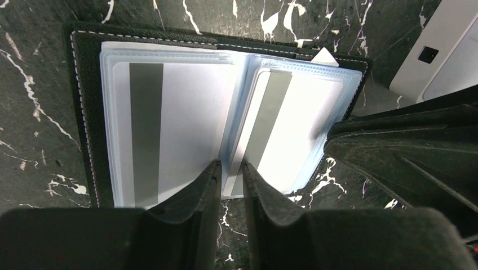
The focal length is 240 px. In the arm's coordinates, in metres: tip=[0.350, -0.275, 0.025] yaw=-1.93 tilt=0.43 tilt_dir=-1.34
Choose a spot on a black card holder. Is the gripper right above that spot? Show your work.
Black card holder: at (85, 35)
Spot straight below the gripper: (230, 166)
Error right in the picture ~ -0.056 m
Error up in the picture ~ 0.080 m
Picture right, in the arm's axes = (cos(yaw), sin(yaw)) = (cos(-1.93), sin(-1.93)) = (-0.352, -0.936)
Picture up, in the arm's axes = (-sin(yaw), cos(yaw)) = (0.936, -0.352)
Move = error right * picture right + error up * picture up = -0.056 * (-0.352, -0.936) + 0.080 * (0.936, -0.352) = (0.095, 0.024) m
Goal = tip + move = (0.350, -0.275) + (0.095, 0.024) = (0.445, -0.251) m
Distance to move = sqrt(0.095**2 + 0.024**2) = 0.098 m
Lined up (within 0.02 m)? 0.098 >= 0.02, so no
